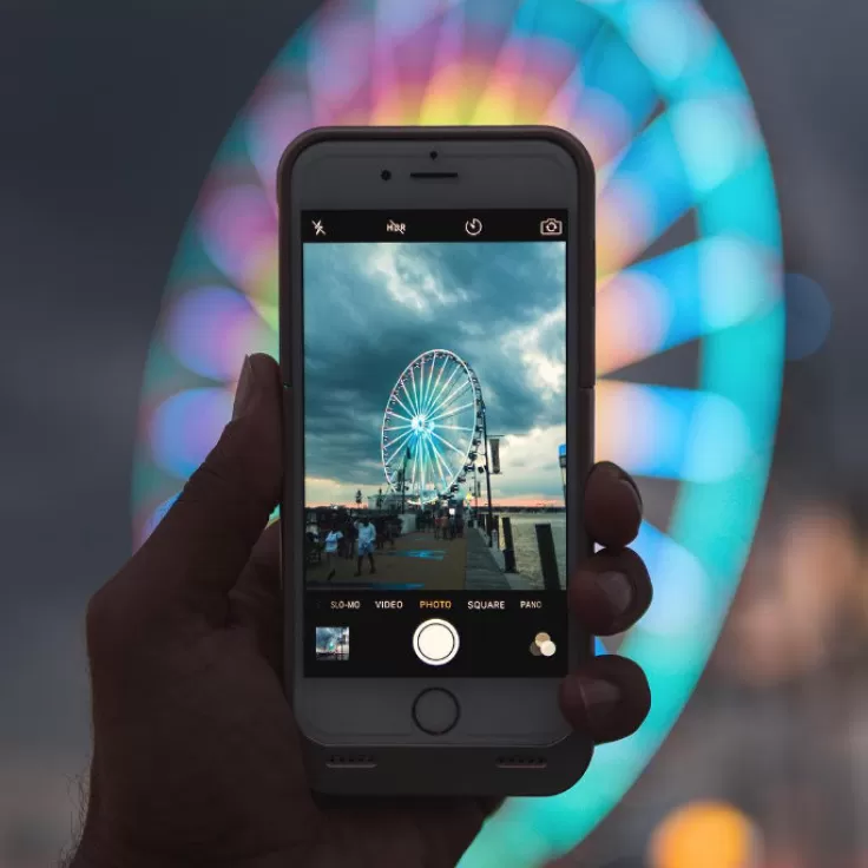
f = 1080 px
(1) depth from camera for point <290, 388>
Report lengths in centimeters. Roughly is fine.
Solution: 25 centimeters.
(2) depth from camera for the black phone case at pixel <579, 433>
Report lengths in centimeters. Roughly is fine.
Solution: 24 centimeters.
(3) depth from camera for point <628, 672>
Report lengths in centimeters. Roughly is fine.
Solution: 24 centimeters.
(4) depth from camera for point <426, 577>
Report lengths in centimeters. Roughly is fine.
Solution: 25 centimeters.
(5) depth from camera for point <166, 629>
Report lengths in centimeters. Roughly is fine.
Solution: 23 centimeters.
